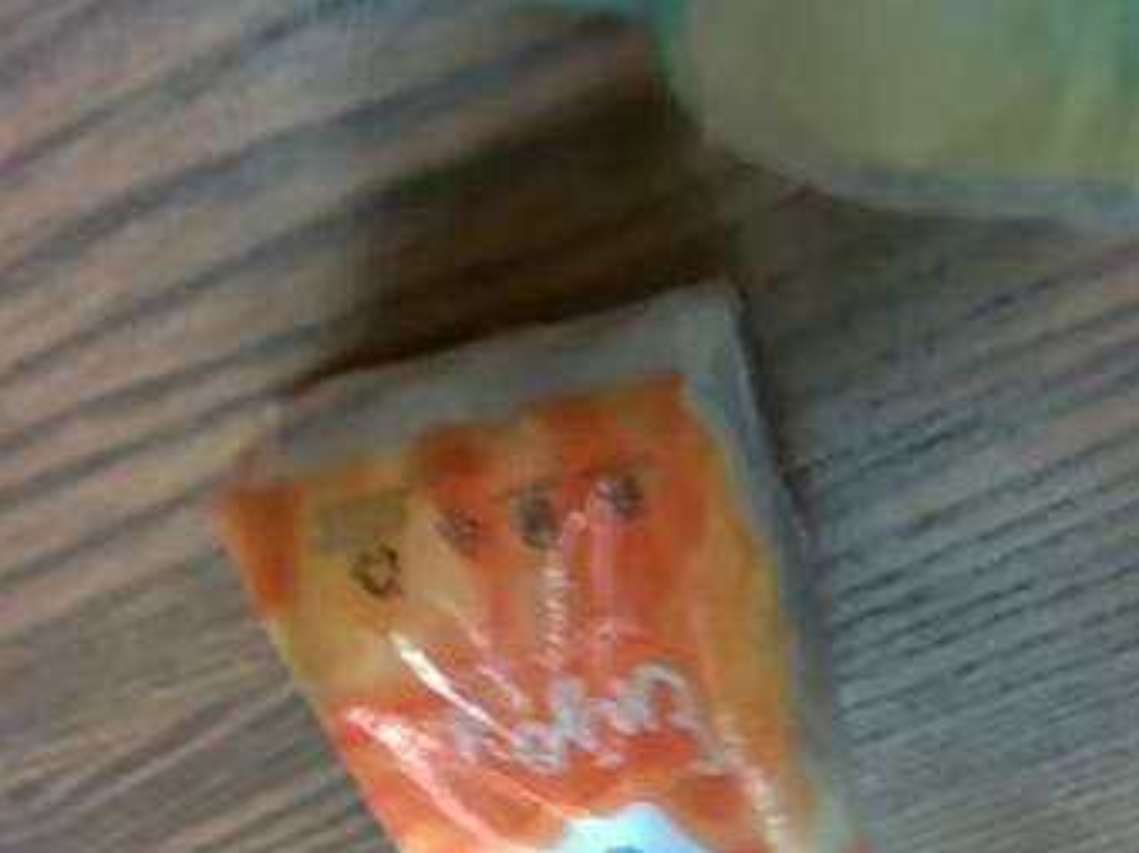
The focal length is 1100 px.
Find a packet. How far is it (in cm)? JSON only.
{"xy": [507, 517], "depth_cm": 9.5}
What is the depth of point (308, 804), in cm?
15.4
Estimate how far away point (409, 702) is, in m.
0.107
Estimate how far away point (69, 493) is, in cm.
12.8
